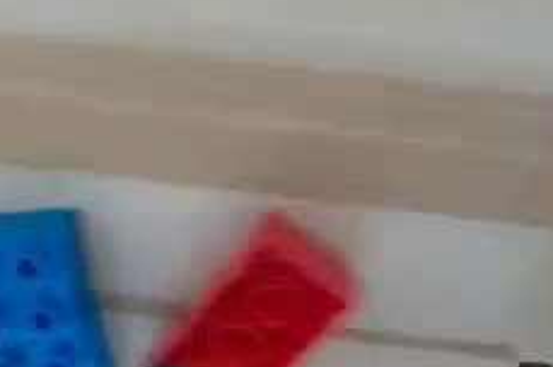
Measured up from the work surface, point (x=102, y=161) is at 0.0 inches.
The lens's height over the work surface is 8.0 inches.
